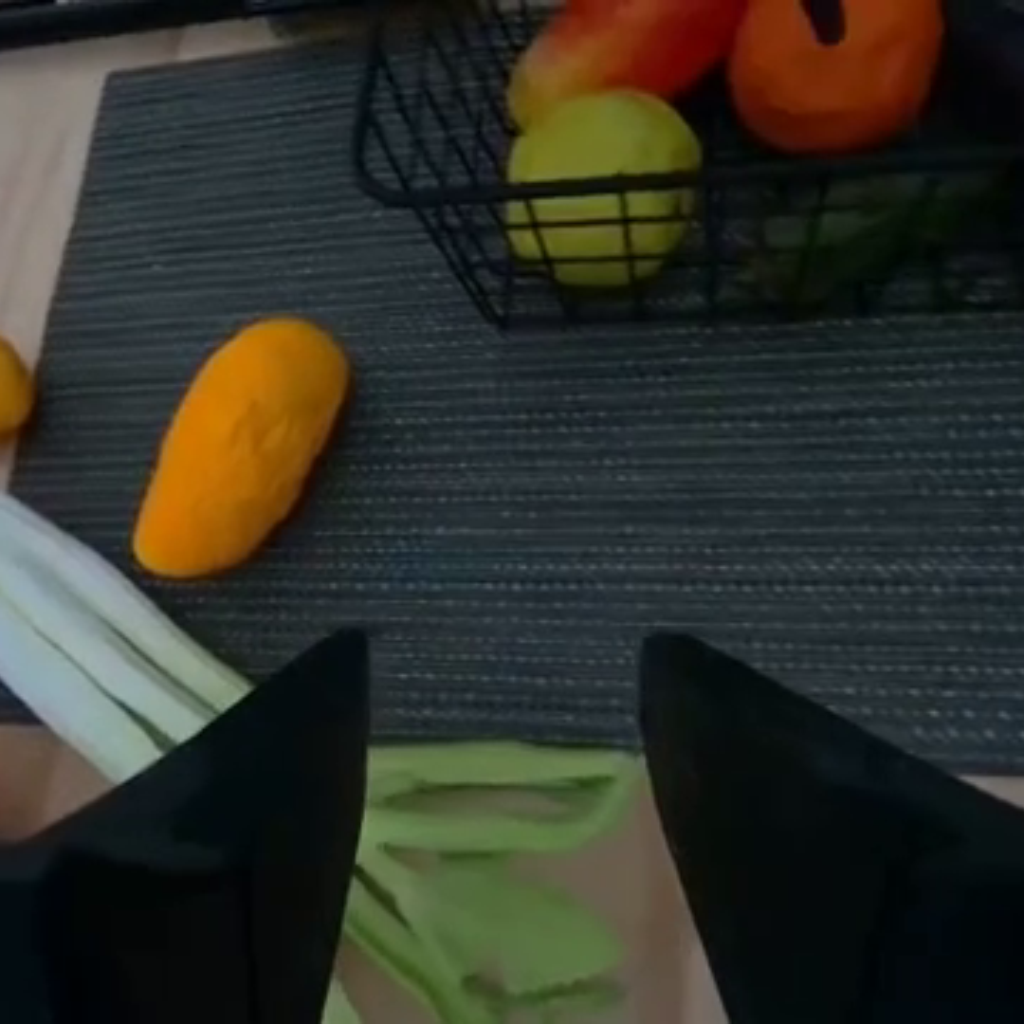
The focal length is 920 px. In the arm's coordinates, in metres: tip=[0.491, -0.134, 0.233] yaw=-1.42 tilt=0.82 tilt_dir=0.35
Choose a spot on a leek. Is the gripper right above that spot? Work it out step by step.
Leek: at (75, 627)
Where the gripper would land: (616, 863)
Gap right in the picture ≈ -0.194 m
Gap up in the picture ≈ 0.086 m
Picture right, in the arm's axes = (cos(yaw), sin(yaw)) = (cos(-1.42), sin(-1.42)) = (0.150, -0.989)
Picture up, in the arm's axes = (-sin(yaw), cos(yaw)) = (0.989, 0.150)
Move = gap right * picture right + gap up * picture up = -0.194 * (0.150, -0.989) + 0.086 * (0.989, 0.150) = (0.056, 0.205) m
Goal = tip + move = (0.491, -0.134) + (0.056, 0.205) = (0.547, 0.071) m
Distance to move = sqrt(0.056^2 + 0.205^2) = 0.213 m
Lined up (within 0.02 m)? 0.213 >= 0.02, so no
